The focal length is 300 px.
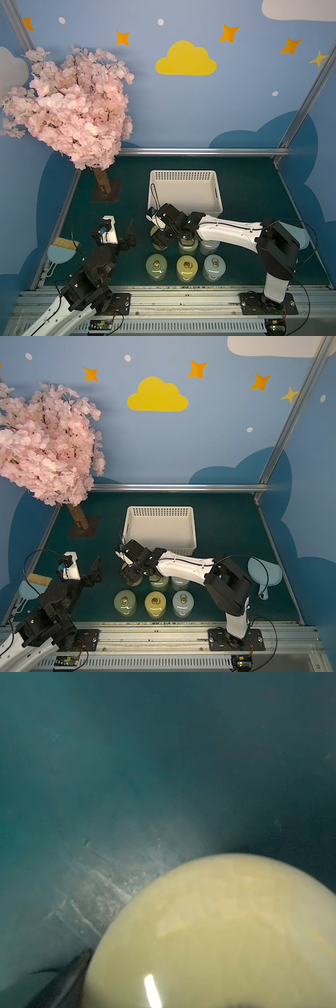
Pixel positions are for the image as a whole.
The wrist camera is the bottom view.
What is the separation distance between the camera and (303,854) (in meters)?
0.157

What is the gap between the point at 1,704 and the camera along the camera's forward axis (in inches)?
8.09

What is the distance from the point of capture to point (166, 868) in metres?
0.178

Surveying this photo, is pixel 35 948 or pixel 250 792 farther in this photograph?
pixel 35 948

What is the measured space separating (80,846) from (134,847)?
0.106 feet

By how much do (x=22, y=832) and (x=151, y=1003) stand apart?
15.4 centimetres

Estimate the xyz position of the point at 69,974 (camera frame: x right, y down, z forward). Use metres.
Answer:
(-0.025, 0.033, 0.091)

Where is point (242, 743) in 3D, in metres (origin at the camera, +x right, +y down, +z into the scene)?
(0.043, -0.052, 0.165)

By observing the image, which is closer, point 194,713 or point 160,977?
point 160,977

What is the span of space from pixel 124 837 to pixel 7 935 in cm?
8.8

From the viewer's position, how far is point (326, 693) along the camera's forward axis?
15.2cm

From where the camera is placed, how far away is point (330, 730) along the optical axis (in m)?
0.152

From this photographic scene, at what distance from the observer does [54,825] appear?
0.196m

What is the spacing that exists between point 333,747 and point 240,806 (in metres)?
0.061

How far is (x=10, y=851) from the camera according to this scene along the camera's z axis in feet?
0.668

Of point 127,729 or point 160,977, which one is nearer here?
point 160,977

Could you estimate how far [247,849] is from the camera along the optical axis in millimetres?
165
